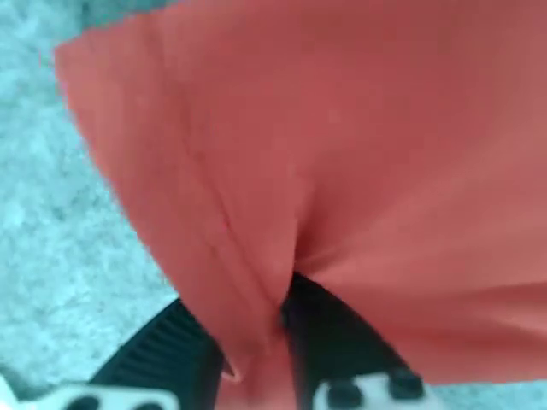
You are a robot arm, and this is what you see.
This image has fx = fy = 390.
(1) Estimate how far from the lens point (9, 353) is.
[A] 691 millimeters
[B] 220 millimeters
[C] 390 millimeters
[D] 124 millimeters
Solution: [D] 124 millimeters
(2) What's the spatial distance between point (16, 385) and point (32, 245)?
[A] 70 millimeters
[B] 153 millimeters
[C] 335 millimeters
[D] 736 millimeters
Solution: [A] 70 millimeters
(3) Of point (89, 206) and point (16, 385), which is a longer way from the camera?
[A] point (16, 385)
[B] point (89, 206)
Solution: [A] point (16, 385)
(4) what depth is point (30, 159) at
[A] 147 millimeters
[B] 87 millimeters
Solution: [B] 87 millimeters
